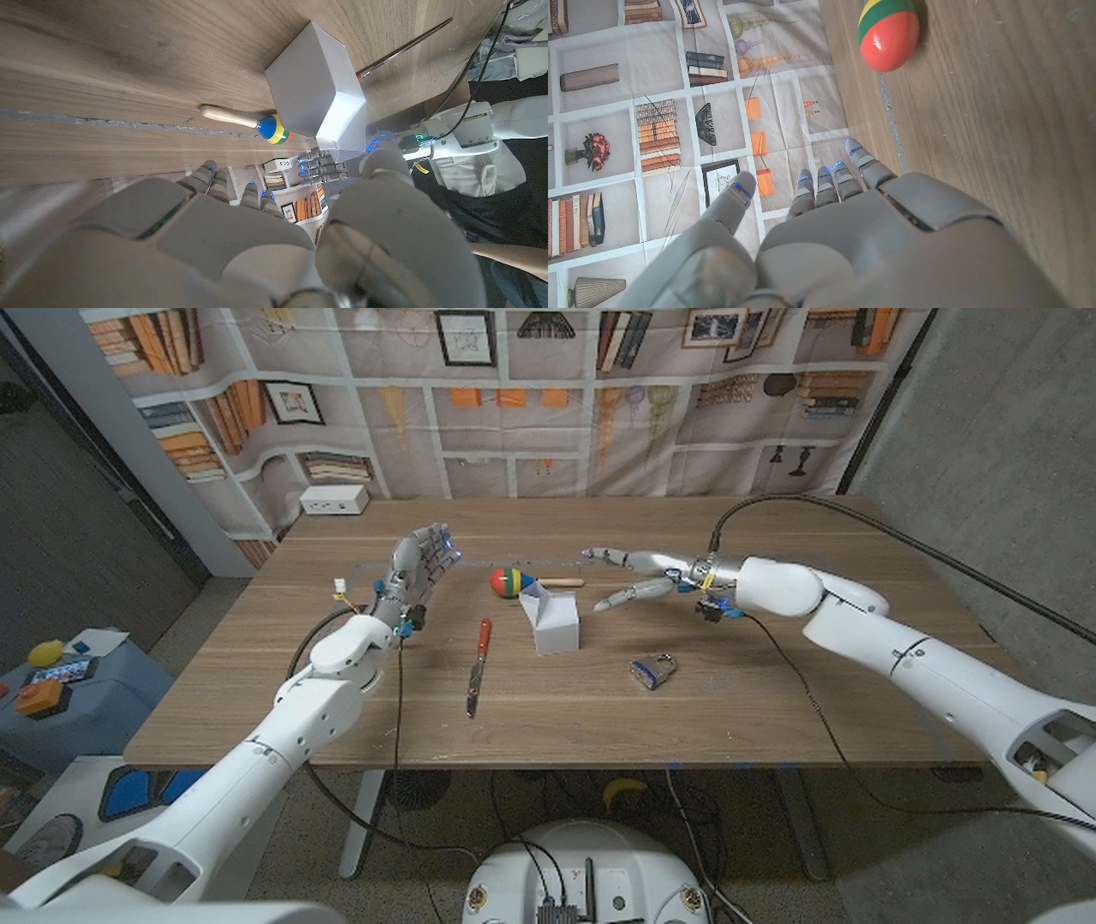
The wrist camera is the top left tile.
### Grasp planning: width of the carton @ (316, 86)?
roughly 9.1 centimeters

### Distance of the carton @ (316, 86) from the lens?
roughly 18.5 centimeters

